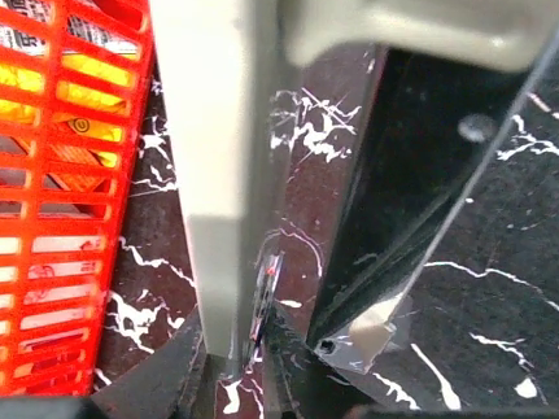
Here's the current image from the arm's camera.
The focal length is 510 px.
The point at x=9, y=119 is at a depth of 21.6 centimeters.
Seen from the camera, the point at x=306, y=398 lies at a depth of 7.7 centimeters.
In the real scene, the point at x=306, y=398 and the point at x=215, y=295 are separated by 2.9 centimeters, point to point.
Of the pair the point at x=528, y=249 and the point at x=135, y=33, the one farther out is the point at x=135, y=33.
